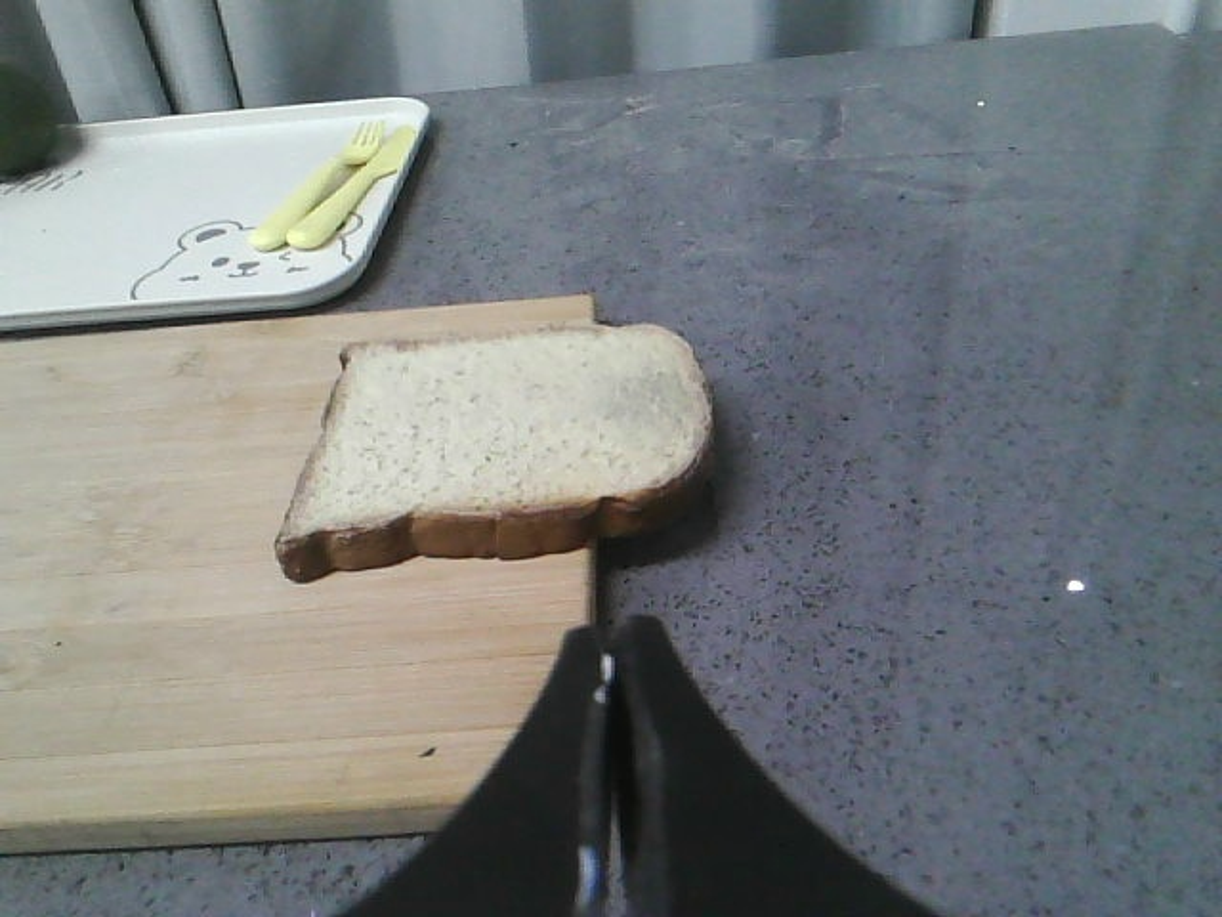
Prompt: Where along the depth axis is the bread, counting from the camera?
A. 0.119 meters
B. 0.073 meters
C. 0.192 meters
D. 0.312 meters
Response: D. 0.312 meters

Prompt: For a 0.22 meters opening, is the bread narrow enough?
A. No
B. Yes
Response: B. Yes

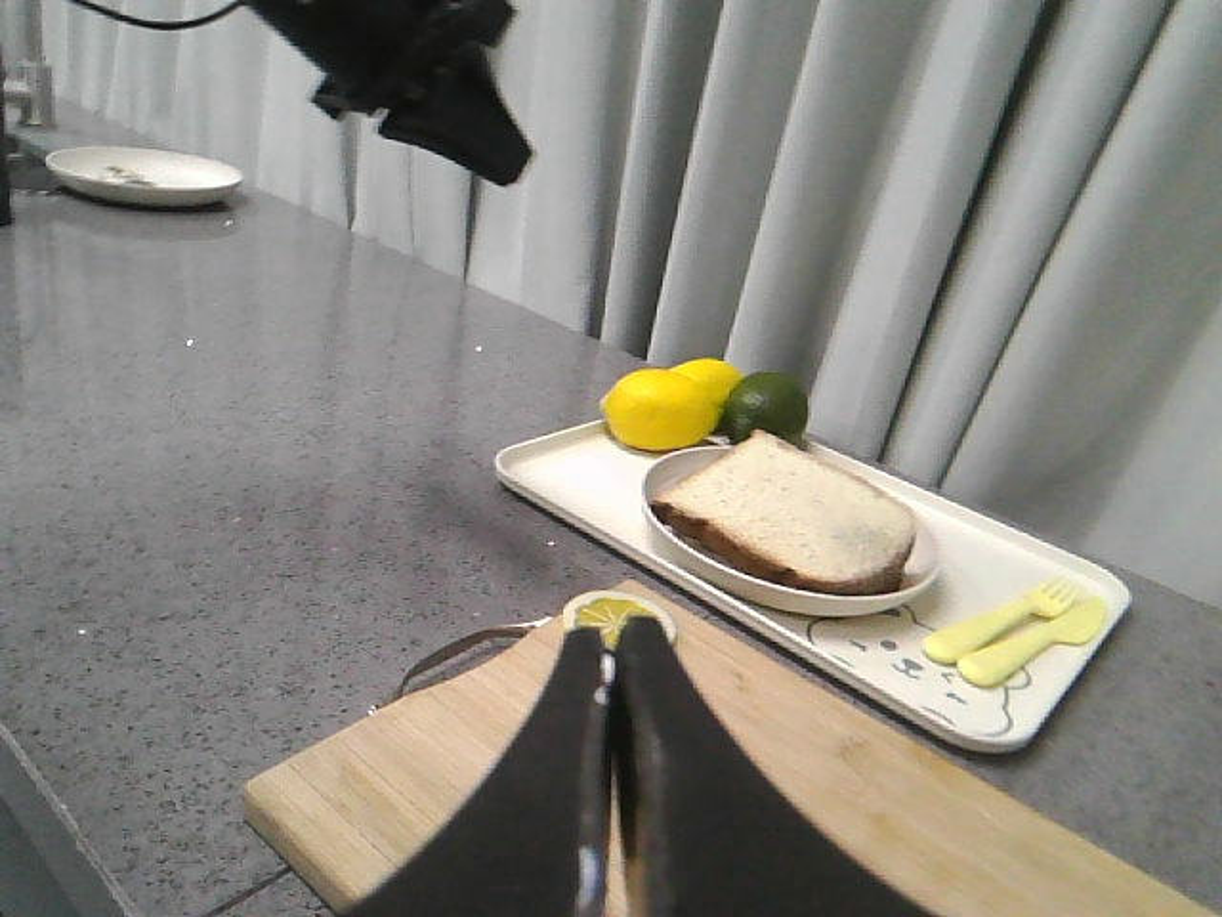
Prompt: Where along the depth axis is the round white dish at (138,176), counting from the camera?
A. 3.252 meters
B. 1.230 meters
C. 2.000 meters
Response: B. 1.230 meters

